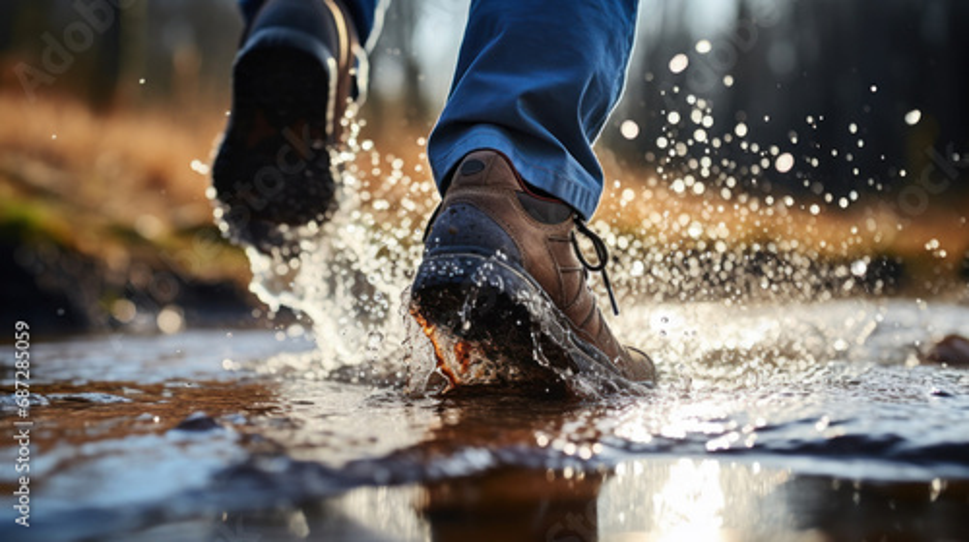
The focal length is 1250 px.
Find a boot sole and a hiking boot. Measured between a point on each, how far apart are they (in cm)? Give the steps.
Boot sole: at (502, 326), depth ≈ 99.3 cm
Hiking boot: at (514, 283), depth ≈ 99.2 cm
Gap in the image plane ≈ 3.5 cm
Depth gap = 99.3 - 99.2 = 0.1 cm
Distance = sqrt(gap in the image plane^2 + depth gap^2) = sqrt(3.5^2 + 0.1^2) = 3.5 cm
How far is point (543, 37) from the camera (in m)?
1.09
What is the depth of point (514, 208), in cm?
103.8
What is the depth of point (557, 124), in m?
1.09
